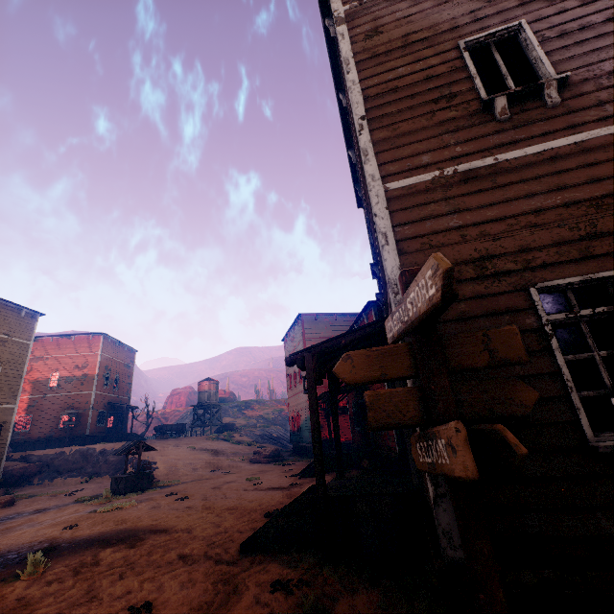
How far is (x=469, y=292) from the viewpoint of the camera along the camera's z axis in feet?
10.8

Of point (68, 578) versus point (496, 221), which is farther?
point (68, 578)

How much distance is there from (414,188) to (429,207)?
13.3 inches

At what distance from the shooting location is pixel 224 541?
684 centimetres

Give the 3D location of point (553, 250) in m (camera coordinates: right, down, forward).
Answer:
(2.57, -0.59, 3.21)

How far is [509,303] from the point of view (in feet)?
10.3

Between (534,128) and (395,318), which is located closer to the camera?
(395,318)

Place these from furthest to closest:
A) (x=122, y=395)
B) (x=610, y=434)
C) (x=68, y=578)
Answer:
1. (x=122, y=395)
2. (x=68, y=578)
3. (x=610, y=434)

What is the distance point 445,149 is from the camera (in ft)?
13.0

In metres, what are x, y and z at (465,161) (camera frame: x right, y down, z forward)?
(1.97, -1.81, 3.82)

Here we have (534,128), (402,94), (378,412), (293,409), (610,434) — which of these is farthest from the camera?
(293,409)

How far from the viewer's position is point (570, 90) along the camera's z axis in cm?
375

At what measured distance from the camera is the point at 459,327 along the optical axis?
3.21m

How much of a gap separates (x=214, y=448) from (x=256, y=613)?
92.1 ft

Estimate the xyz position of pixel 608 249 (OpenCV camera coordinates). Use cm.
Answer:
(301, -57, 306)

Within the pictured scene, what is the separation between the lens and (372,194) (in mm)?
3990

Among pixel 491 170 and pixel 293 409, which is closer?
pixel 491 170

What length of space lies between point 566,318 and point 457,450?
2333 mm

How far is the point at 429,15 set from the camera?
483cm

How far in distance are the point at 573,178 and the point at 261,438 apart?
3867 cm

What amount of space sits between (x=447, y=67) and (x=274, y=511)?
1033 cm

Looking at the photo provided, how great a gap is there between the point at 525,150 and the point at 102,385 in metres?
38.9

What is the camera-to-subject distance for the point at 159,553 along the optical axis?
21.5 feet
